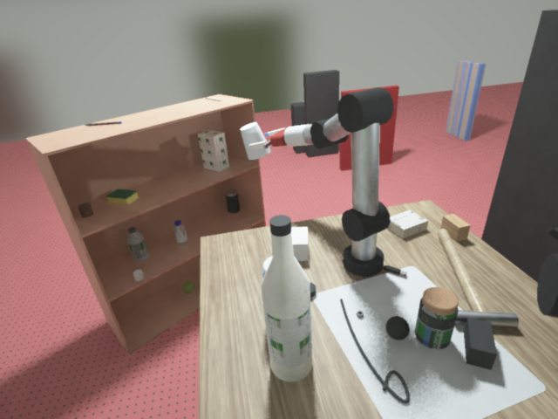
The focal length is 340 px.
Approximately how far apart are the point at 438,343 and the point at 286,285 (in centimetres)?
32.2

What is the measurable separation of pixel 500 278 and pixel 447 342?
267 mm

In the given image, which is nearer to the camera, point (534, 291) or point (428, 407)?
point (428, 407)

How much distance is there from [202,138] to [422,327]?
116.8 centimetres

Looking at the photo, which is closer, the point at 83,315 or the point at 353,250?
the point at 353,250

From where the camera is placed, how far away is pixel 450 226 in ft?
2.974

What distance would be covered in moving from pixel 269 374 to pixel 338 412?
13.0 centimetres

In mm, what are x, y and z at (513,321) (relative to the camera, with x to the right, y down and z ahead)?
(438, 209, 635)

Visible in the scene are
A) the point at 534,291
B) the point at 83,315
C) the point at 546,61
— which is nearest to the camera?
the point at 534,291

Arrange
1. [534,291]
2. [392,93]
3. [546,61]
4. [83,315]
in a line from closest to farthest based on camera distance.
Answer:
[534,291] < [546,61] < [83,315] < [392,93]

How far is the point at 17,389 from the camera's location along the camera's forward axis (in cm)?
128.8

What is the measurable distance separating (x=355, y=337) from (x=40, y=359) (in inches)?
55.40

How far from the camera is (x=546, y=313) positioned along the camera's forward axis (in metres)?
0.544

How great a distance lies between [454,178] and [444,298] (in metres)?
2.291

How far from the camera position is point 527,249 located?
3.450 ft

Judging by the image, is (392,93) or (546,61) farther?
(392,93)

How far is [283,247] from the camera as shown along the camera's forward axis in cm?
47.5

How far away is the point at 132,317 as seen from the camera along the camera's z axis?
5.116 feet

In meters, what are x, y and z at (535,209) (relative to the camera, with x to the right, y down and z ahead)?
(0.757, 0.001, 1.003)

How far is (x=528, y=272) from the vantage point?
1.062 meters

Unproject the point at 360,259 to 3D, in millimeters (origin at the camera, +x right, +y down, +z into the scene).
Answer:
(192, 118, 802)

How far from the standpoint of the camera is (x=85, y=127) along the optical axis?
1.199 meters

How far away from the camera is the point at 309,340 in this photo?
565 millimetres
